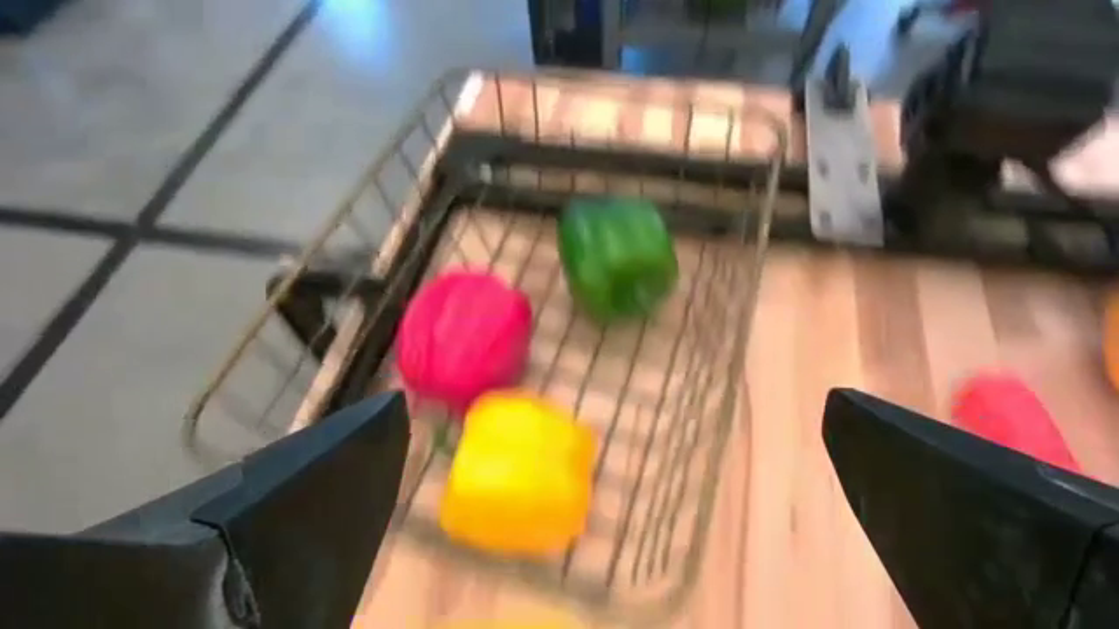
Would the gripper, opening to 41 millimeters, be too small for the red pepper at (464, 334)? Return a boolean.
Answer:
true
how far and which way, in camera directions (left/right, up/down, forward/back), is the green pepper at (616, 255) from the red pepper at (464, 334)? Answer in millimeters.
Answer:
88 to the right, then 48 up, then 30 forward
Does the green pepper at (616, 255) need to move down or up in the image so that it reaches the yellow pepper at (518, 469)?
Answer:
down
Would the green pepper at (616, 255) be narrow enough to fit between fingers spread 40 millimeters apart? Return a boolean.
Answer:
false
